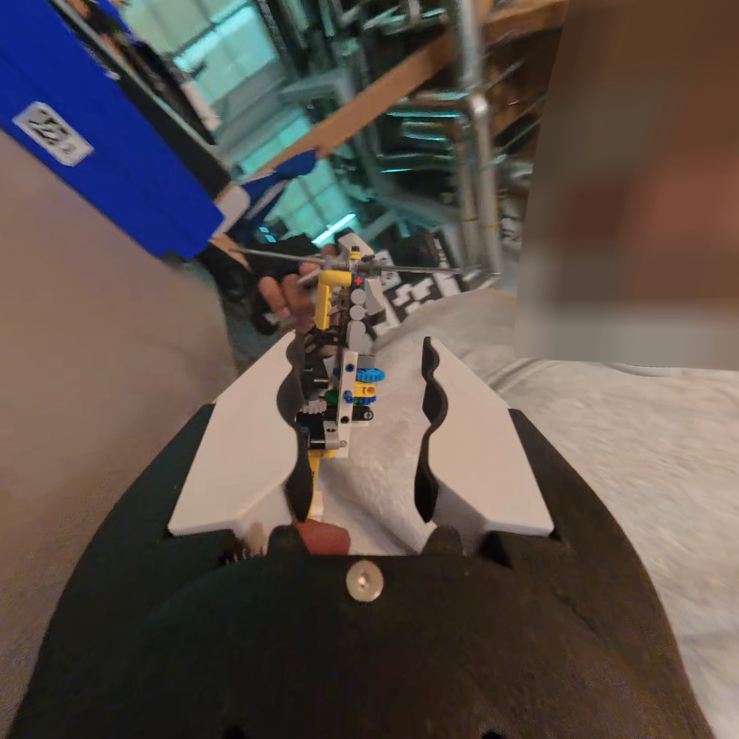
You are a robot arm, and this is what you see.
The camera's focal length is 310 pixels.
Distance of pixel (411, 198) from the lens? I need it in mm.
3978 mm
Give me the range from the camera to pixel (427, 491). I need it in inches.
2.9 in
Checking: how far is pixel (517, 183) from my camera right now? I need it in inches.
97.7 in
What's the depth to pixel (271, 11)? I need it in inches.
178.3 in
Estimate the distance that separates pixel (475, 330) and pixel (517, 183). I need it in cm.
275.8 cm
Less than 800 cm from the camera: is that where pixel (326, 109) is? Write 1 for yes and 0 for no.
1
